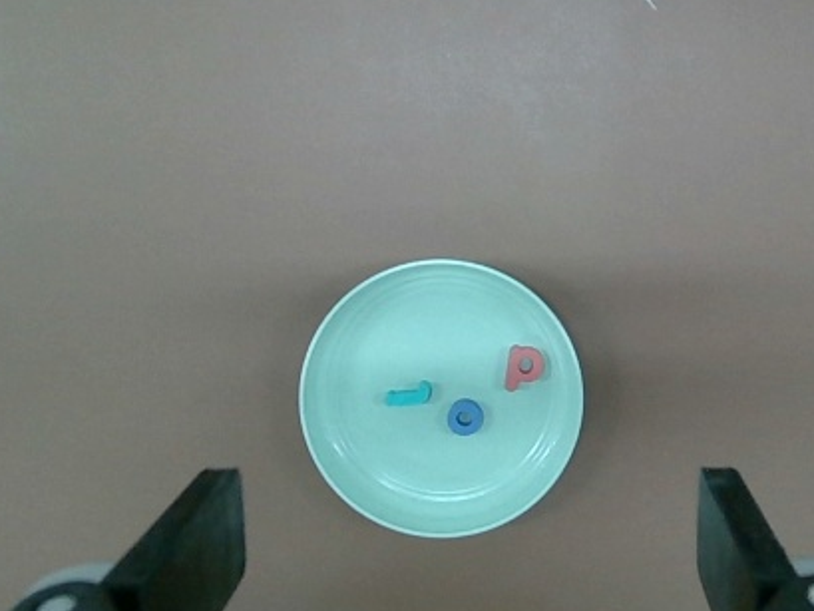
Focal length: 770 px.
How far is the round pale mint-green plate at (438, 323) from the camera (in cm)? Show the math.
Real span ≈ 19.7 cm
Opposite edges: (299, 399), (582, 399)
Span in pixels = 582 − 299 = 283 px
Depth = focal length × real span / span in pixels = 770 × 19.7 / 283 = 53.6 cm
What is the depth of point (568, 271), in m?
0.561
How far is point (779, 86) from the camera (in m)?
0.558
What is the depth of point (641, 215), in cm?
56.0
